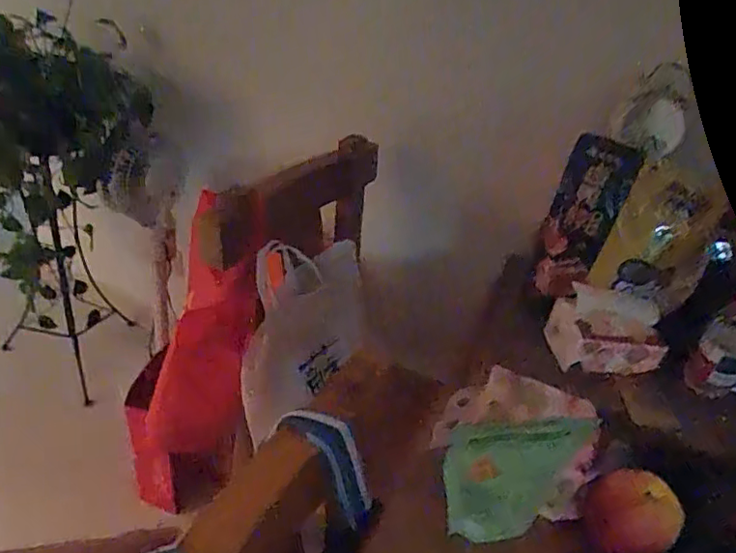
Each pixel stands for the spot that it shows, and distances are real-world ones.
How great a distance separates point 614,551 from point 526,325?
11.70 inches

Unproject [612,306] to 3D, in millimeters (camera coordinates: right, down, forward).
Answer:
(340, 42, 792)

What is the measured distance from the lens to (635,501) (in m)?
0.647

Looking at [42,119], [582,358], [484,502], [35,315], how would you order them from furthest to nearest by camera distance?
[35,315], [42,119], [582,358], [484,502]

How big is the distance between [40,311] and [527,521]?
1329 mm

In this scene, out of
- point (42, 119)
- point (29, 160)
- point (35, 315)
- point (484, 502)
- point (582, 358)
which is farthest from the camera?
point (35, 315)

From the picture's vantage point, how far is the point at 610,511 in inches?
25.61

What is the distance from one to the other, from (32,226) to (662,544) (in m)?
1.216

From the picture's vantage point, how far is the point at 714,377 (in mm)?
750

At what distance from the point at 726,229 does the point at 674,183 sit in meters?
0.092

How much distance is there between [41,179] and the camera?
1071 mm

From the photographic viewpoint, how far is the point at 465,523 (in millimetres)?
628

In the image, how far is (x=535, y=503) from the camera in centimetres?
64.1

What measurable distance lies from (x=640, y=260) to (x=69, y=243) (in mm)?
1175

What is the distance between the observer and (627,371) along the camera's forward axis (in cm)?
74.9

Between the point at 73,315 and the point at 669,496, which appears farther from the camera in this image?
the point at 73,315

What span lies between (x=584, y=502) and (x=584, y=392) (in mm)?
146

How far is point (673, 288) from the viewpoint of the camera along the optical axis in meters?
0.783

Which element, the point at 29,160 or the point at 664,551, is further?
the point at 29,160

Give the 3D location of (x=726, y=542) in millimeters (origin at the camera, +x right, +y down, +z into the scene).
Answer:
(390, 289, 620)

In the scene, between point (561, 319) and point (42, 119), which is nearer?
point (561, 319)

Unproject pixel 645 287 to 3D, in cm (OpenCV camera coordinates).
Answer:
(38.4, 1.5, 78.9)

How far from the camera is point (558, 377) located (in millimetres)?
765
